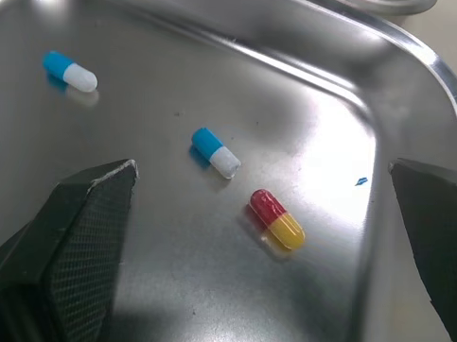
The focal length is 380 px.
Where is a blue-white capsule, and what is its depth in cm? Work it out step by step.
Location: (206, 142)
Opposite edges: (195, 132), (235, 171)
Span in pixels = sqrt((235 - 195)**2 + (171 - 132)**2) = 56 px
Actual span ~ 1.8 cm
Depth = focal length * actual span / span in pixels = 380 * 1.8 / 56 = 12.2 cm
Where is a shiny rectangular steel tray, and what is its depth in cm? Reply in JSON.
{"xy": [318, 92], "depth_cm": 15.4}
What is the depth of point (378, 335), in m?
0.095
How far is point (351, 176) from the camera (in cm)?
13.2
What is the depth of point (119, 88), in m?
0.132
